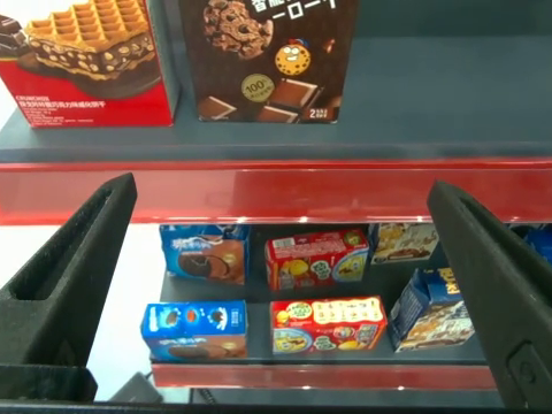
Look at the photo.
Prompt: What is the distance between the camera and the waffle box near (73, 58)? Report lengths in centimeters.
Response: About 19.9cm from the camera.

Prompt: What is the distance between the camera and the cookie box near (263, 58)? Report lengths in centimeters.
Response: Approximately 20.5cm.

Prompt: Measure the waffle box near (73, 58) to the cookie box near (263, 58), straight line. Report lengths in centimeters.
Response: roughly 10.5cm

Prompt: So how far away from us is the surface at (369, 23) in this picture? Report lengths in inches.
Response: Depth: 12.3in.

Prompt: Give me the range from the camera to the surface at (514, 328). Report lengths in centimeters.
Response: It's 8.7cm away.

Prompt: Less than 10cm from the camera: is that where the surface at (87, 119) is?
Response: No.

